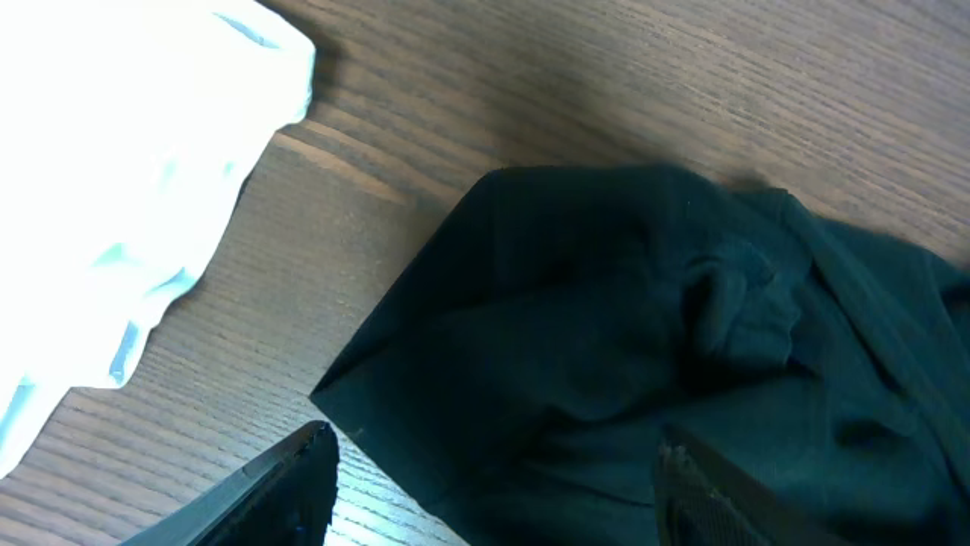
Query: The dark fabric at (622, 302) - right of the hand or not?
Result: yes
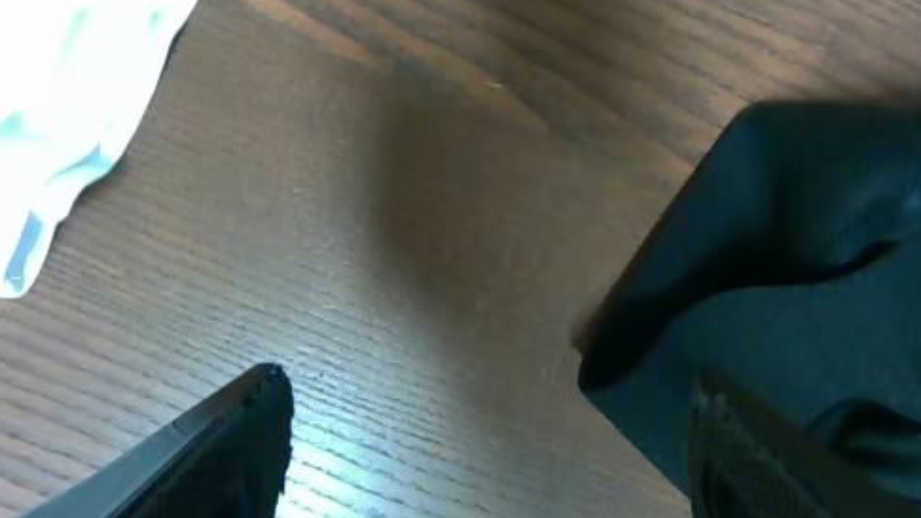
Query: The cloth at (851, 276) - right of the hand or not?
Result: yes
